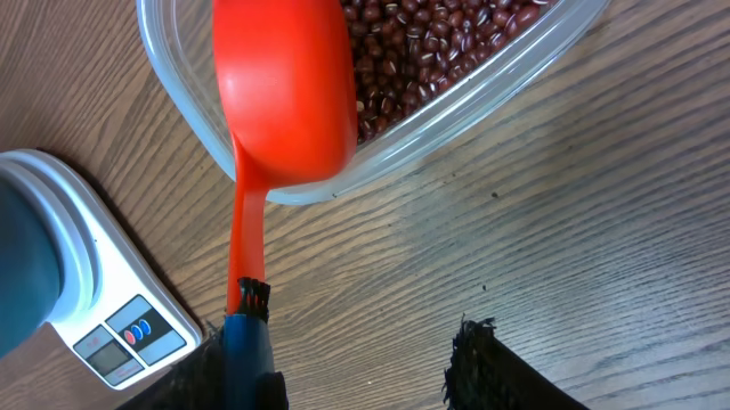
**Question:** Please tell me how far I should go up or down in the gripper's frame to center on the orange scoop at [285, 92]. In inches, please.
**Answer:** 2.2 in up

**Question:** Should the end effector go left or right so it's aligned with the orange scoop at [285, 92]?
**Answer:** Left

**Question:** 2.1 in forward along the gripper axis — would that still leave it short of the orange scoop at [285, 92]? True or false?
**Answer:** False

